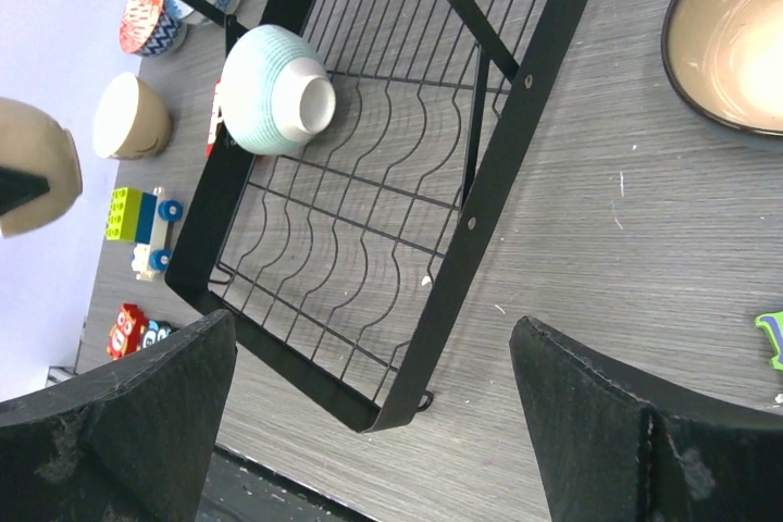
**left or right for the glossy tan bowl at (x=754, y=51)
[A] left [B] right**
B

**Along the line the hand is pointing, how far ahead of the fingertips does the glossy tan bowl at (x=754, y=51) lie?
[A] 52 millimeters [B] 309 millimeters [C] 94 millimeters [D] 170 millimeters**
D

